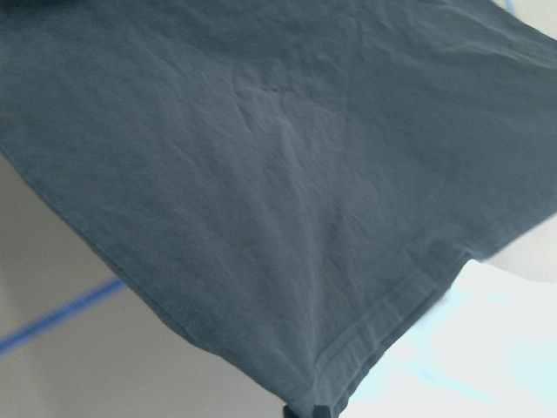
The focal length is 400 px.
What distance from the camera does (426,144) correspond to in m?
0.343

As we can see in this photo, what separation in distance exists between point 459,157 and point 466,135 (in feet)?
0.088

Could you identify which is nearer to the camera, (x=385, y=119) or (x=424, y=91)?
(x=385, y=119)

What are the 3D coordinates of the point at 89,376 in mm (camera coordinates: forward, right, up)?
(317, -149, -129)

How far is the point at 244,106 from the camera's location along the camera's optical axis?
11.58 inches

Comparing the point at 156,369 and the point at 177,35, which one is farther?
the point at 156,369

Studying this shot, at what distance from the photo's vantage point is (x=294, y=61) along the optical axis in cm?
33.1

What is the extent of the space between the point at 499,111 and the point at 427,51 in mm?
88

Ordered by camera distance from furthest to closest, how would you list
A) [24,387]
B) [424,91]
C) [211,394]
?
[424,91] → [211,394] → [24,387]

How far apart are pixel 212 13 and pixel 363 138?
0.154 metres

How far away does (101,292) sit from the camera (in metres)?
0.324

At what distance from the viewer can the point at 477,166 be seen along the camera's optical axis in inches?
13.61

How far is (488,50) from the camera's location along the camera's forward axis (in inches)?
16.04

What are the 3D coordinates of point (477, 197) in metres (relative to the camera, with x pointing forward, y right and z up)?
(0.335, 0.164, 0.012)

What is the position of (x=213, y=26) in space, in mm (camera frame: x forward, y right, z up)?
(315, -51, 144)

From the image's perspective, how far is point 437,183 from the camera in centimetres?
33.0

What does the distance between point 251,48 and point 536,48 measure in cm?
31.6

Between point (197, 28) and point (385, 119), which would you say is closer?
point (197, 28)

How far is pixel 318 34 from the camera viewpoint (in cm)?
34.7

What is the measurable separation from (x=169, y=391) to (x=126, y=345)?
0.052 meters

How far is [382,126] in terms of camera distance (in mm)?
337

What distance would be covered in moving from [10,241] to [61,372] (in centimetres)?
10.7

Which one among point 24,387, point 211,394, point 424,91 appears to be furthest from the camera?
point 424,91
